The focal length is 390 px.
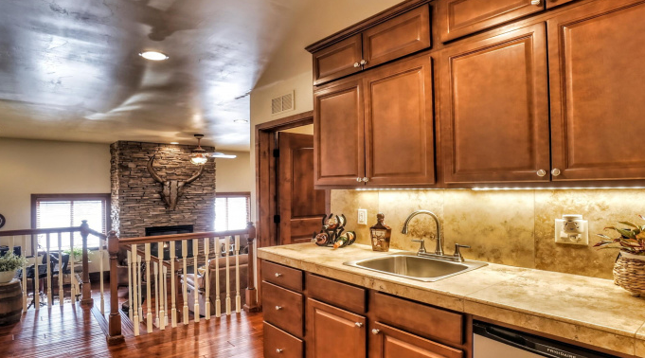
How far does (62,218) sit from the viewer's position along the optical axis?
7.41m

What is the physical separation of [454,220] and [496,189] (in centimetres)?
31

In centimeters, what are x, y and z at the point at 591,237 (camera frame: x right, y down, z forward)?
(120, 26, 177)

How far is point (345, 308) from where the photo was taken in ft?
6.66

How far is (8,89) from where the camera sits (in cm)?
375

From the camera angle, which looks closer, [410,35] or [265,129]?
[410,35]

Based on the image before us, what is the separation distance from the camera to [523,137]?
1701mm

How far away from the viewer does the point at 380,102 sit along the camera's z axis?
7.53 feet

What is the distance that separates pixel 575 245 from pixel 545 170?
0.46m

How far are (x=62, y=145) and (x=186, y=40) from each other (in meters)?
6.23

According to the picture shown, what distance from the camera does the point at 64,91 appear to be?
3.81 m

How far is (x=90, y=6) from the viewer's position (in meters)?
2.12

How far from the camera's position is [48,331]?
355 centimetres

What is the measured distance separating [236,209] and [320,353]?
8005 mm

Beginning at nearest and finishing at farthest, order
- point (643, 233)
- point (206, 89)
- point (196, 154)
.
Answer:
point (643, 233) → point (206, 89) → point (196, 154)

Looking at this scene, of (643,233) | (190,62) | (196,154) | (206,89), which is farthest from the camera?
(196,154)

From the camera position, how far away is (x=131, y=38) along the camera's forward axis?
101 inches

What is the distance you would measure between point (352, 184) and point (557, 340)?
1408 millimetres

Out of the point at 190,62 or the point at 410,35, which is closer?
the point at 410,35

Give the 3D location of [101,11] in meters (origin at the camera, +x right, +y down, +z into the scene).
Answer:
(-1.26, -0.95, 2.19)

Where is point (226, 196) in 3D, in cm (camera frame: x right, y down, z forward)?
(-238, 44, 955)

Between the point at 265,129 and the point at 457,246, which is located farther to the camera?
the point at 265,129

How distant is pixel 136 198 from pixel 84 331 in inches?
164
